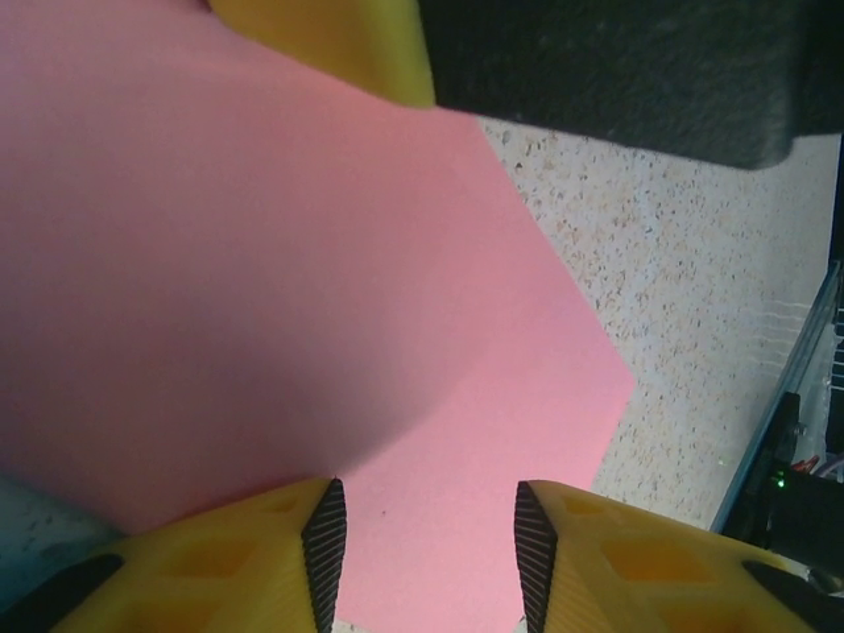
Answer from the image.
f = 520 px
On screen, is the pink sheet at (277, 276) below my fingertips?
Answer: No.
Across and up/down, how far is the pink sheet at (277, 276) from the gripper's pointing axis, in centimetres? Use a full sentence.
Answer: The alignment correction needed for the pink sheet at (277, 276) in gripper coordinates is 2.5 centimetres left and 4.1 centimetres up.
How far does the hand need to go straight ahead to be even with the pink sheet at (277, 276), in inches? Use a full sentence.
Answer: In the gripper's forward direction, the gap from the tips to the pink sheet at (277, 276) measures 0.4 inches.
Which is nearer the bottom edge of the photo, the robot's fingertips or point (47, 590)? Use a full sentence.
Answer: Point (47, 590) is nearer the bottom of the photo than the robot's fingertips.
